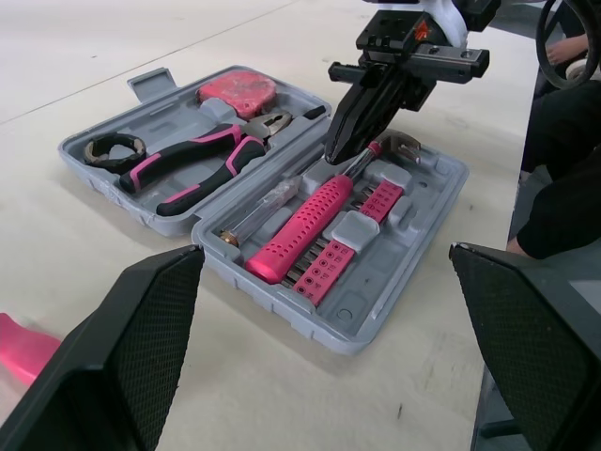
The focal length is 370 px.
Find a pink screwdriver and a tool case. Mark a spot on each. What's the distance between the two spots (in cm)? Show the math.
Pink screwdriver: at (276, 257), depth ≈ 20.8 cm
Tool case: at (351, 314), depth ≈ 20.2 cm
Offset across the image ≈ 5.1 cm
Depth offset = 20.8 - 20.2 = 0.6 cm
Total distance = √(offset across the image² + depth offset²) = √(5.1² + 0.6²) = 5.1 cm
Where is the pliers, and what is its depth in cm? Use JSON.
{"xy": [245, 141], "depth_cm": 28.3}
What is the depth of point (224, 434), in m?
0.163
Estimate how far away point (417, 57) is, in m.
0.222
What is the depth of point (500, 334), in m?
0.079
